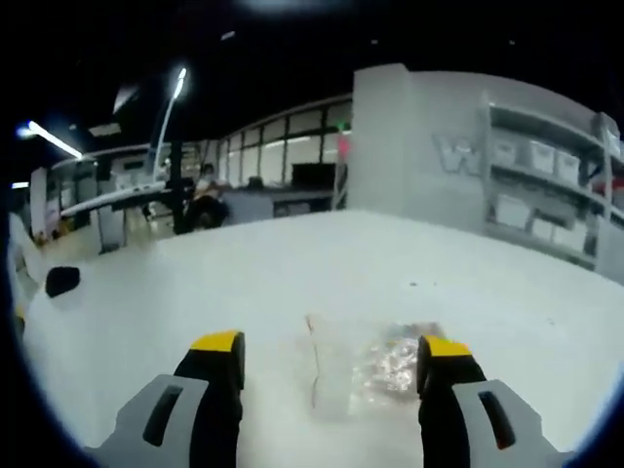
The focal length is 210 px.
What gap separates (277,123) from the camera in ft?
12.835

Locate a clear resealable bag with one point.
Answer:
(375, 366)

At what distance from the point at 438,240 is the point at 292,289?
478 mm

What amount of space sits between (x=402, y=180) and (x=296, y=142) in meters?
2.428

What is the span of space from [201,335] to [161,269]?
19.0cm

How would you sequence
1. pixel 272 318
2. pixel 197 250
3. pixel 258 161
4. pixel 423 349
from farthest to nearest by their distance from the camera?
pixel 258 161, pixel 197 250, pixel 272 318, pixel 423 349

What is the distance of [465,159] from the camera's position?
1857 millimetres

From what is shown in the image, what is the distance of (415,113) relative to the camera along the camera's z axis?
201.5 centimetres

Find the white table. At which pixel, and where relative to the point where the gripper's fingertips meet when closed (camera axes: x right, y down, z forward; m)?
(292, 263), offset (-0.064, -0.020, 0.203)

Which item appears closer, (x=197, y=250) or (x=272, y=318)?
(x=272, y=318)

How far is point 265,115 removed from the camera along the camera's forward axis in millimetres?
3939

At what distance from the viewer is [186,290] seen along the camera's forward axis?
8.49 inches

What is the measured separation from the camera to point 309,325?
0.617 feet

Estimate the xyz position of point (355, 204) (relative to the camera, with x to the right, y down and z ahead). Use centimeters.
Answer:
(37.5, -48.3, 259.7)

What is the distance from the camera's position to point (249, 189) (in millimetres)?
2285

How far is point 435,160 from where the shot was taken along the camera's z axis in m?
2.066

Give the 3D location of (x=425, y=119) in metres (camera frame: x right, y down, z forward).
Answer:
(1.209, -1.492, 1.983)

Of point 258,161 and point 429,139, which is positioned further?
point 258,161

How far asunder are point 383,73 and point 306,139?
79.07 inches
